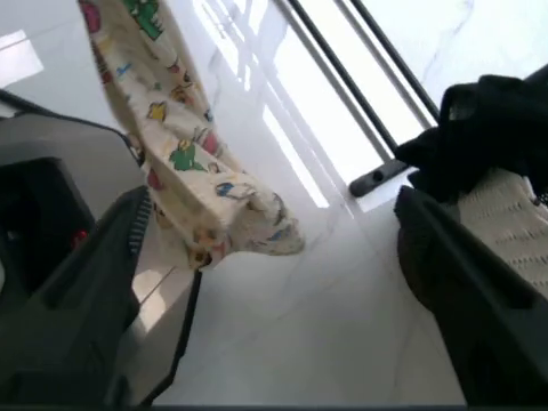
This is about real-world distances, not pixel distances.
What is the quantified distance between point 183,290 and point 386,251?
1.618 ft

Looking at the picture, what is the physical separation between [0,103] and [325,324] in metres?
0.83

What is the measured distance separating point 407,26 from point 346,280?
663 mm

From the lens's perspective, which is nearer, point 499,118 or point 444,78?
point 499,118

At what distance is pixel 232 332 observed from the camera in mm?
735

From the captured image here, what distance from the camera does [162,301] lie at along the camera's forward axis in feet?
1.62

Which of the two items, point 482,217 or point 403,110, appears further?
point 403,110

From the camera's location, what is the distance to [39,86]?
0.76 meters

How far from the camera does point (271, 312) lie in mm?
757

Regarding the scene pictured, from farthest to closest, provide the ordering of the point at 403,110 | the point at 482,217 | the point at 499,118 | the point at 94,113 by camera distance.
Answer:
1. the point at 403,110
2. the point at 94,113
3. the point at 482,217
4. the point at 499,118

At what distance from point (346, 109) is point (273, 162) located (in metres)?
0.22

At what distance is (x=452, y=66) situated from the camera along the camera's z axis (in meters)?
0.97

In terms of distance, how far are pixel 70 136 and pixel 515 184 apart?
1.824ft

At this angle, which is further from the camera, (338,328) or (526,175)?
(338,328)

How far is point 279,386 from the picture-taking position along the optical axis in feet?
2.40

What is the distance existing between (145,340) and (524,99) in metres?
0.53

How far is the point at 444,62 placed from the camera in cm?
96.4

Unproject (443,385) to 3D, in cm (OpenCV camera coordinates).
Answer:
(35.0, 37.3, 78.9)

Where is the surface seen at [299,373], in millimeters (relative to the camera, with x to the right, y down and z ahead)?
(51, 337, 743)

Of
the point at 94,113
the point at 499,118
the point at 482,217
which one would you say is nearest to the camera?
the point at 499,118

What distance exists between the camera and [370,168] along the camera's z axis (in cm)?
86.3

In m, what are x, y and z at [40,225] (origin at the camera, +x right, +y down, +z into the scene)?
(-0.313, 0.027, 0.471)

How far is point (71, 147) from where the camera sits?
493mm
